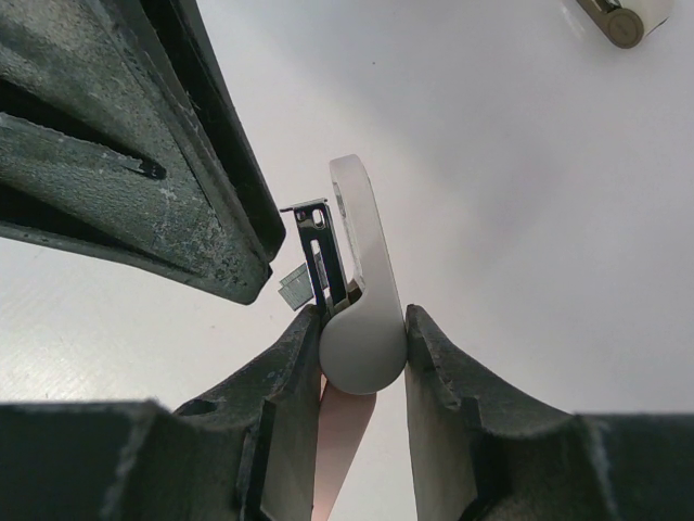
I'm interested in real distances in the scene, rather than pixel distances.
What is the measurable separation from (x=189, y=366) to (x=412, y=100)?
20.4cm

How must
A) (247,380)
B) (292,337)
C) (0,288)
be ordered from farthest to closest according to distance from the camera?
(0,288), (292,337), (247,380)

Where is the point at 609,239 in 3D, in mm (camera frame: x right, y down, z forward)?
(164, -13, 281)

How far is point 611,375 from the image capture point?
0.27m

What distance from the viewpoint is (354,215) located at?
0.423 ft

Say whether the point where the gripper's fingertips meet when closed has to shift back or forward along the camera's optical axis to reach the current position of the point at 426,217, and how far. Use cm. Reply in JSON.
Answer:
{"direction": "forward", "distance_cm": 12.9}

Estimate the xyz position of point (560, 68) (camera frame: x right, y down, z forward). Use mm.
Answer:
(137, -123, 290)

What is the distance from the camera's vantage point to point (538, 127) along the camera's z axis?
0.29 meters

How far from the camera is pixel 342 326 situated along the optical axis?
128 mm

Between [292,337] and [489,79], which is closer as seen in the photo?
[292,337]

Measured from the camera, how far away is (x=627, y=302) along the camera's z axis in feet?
0.91

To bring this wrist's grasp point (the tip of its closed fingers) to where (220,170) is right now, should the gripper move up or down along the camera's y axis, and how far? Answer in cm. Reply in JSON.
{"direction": "up", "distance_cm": 3.7}

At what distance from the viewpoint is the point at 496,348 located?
0.27 metres

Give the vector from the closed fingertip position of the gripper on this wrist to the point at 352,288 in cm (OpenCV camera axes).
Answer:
(-0.4, -1.0, -1.8)

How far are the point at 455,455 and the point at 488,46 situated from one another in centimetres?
29.1

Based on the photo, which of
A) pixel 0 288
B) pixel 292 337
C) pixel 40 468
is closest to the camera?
pixel 40 468

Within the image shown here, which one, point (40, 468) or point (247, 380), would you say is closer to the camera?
point (40, 468)

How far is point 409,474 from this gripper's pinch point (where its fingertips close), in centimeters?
15.9

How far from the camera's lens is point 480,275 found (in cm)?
27.6

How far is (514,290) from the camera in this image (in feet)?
0.91

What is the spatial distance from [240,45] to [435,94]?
0.12m

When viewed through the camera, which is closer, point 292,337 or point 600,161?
point 292,337

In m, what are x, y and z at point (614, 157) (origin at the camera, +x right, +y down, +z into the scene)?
(0.170, -0.065, 0.286)

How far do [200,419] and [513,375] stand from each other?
245mm

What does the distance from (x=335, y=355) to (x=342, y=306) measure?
0.044 feet

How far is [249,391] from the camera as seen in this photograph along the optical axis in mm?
83

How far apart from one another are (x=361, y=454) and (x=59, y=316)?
186mm
